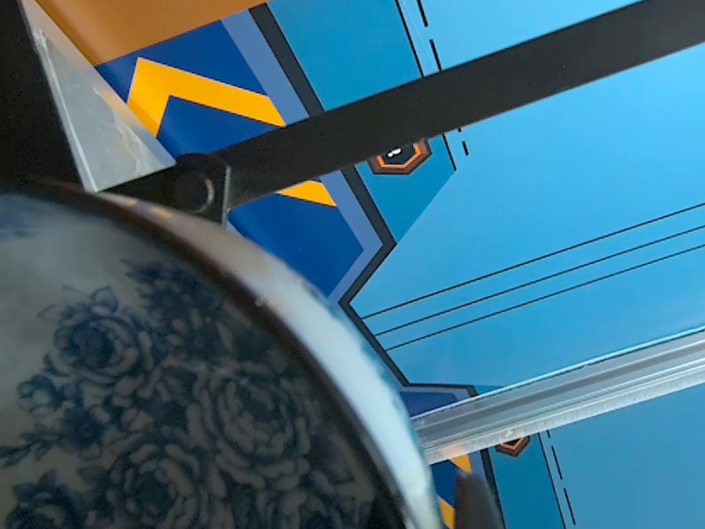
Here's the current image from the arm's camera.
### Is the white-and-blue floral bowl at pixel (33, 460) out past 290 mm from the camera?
no

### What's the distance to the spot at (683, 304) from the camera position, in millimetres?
651 mm

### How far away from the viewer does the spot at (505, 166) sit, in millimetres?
442 mm

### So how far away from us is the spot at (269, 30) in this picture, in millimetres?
326 mm

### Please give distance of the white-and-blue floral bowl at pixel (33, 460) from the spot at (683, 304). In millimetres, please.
670 mm

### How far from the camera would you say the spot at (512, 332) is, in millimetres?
653 mm

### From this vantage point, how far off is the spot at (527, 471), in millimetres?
750 mm

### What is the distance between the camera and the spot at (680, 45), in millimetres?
121 mm

